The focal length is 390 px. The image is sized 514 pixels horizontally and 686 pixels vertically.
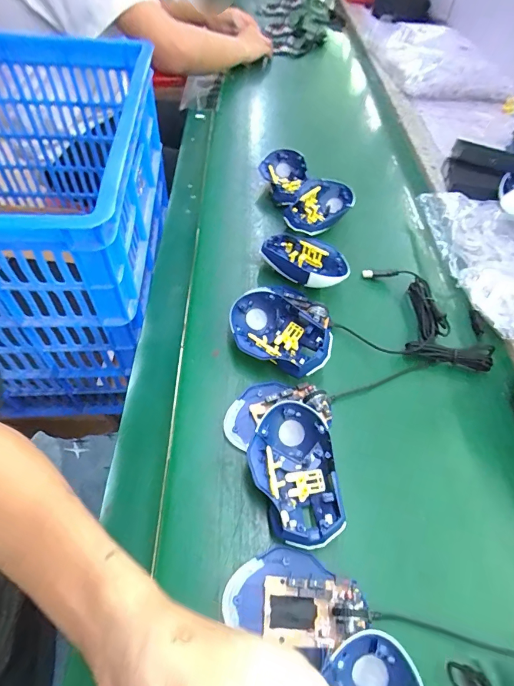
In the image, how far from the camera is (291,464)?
1.201 feet

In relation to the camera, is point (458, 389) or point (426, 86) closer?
point (458, 389)

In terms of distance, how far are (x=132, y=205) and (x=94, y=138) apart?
309 millimetres

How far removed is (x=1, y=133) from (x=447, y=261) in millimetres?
787

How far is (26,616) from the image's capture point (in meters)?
0.322

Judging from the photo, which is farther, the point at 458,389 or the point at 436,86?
the point at 436,86

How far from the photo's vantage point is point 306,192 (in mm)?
582

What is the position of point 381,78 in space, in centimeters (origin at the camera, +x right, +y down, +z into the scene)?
(30.8, -65.2, 95.4)

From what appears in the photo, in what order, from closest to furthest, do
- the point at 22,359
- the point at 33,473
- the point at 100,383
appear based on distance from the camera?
the point at 33,473, the point at 22,359, the point at 100,383

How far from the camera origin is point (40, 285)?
0.423 meters

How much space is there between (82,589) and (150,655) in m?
0.062

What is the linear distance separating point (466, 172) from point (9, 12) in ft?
2.932

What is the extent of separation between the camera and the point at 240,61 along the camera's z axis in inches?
36.60

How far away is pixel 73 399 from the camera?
63.6cm

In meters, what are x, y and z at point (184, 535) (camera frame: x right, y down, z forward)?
(-0.063, 0.168, 0.338)

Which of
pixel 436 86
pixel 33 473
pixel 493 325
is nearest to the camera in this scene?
pixel 33 473

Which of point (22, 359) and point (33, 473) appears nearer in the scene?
point (33, 473)

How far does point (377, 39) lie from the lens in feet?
3.498

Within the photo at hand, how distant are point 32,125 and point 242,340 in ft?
1.969

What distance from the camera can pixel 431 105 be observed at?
35.03 inches

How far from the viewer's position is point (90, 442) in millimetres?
483

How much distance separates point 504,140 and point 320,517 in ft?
2.785

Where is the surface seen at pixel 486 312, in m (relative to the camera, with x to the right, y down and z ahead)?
(0.283, -0.038, 0.476)
